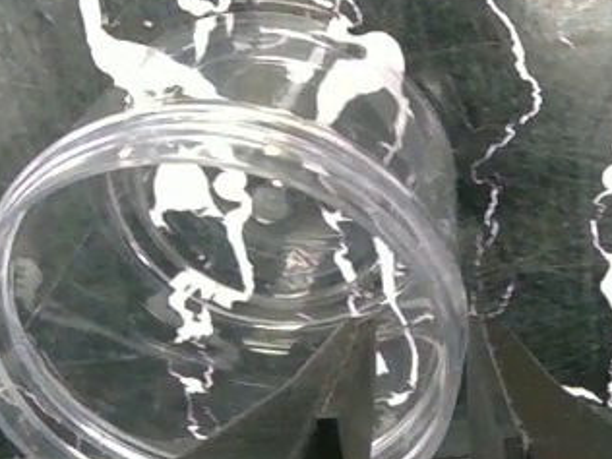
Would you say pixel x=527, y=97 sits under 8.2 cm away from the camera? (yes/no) No.
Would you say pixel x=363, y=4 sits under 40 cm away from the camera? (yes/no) Yes.
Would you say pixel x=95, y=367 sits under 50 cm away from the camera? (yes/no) Yes.
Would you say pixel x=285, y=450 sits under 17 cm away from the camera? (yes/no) Yes.
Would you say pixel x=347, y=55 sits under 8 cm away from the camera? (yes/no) No.
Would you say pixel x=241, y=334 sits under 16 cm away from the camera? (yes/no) No.
